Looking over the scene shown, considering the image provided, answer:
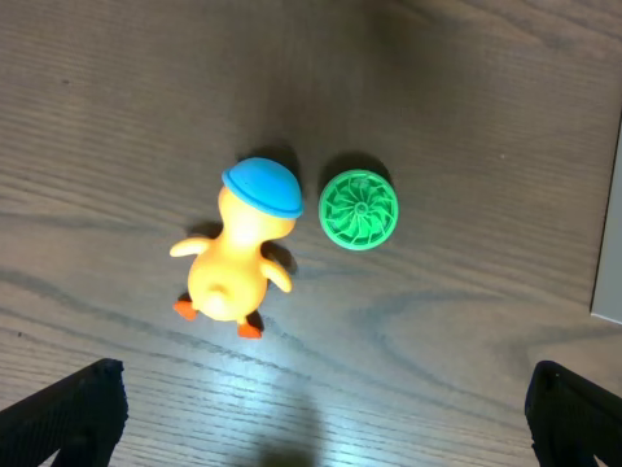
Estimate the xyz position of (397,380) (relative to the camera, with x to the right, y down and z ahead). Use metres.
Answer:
(0.062, 0.105, 0.299)

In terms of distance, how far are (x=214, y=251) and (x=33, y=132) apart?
0.157m

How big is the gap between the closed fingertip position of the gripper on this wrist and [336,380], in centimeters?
21.6

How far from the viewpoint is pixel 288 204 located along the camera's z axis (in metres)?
0.254

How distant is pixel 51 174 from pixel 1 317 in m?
0.105

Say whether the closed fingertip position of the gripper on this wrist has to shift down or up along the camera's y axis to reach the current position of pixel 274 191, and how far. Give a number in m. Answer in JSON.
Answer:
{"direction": "up", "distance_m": 0.059}

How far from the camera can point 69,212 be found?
29.4 centimetres

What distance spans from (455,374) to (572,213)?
143 mm

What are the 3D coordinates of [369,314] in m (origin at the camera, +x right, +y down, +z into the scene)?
(0.042, 0.057, 0.298)

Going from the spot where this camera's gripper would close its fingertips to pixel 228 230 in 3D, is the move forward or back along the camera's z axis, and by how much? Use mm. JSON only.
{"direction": "forward", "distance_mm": 167}

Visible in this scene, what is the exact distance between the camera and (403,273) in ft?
0.974

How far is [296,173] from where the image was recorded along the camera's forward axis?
0.965ft

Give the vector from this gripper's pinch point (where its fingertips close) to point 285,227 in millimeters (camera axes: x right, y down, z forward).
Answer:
(-17, -38, 169)

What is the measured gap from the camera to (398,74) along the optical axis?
29.3 cm

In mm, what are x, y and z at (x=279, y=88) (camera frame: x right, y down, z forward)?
(-22, -100, 293)

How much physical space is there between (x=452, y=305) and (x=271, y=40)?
0.739 ft

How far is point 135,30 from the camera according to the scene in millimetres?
291

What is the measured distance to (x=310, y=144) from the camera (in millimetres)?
294

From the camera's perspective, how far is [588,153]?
0.969ft

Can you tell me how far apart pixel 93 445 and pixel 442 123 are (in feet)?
0.909

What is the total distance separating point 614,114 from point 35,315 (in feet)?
1.426

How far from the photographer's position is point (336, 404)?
299 mm
